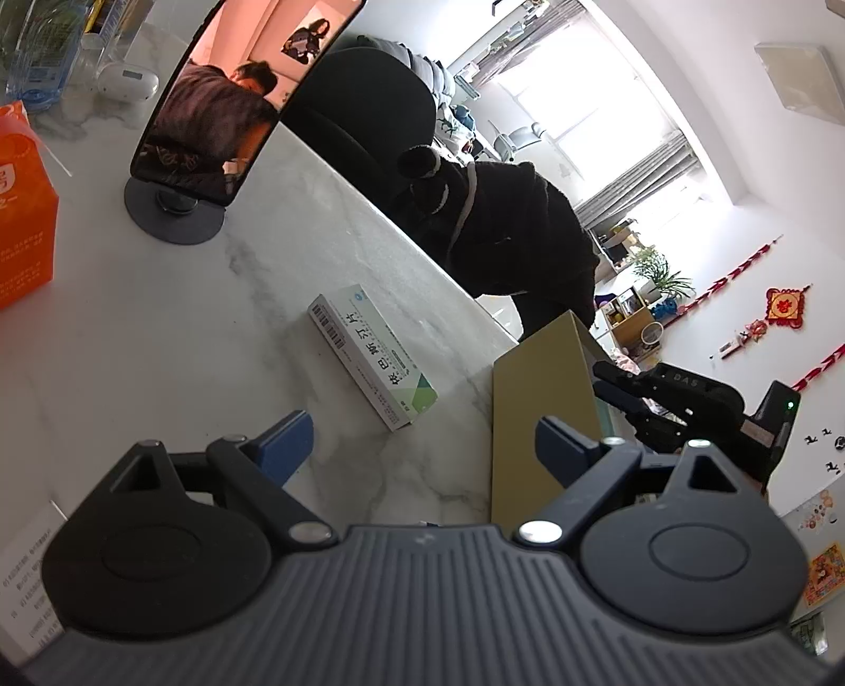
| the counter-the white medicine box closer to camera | The counter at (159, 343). |
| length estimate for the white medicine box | 4.4 inches. |
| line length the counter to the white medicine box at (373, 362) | 5.9 inches. |
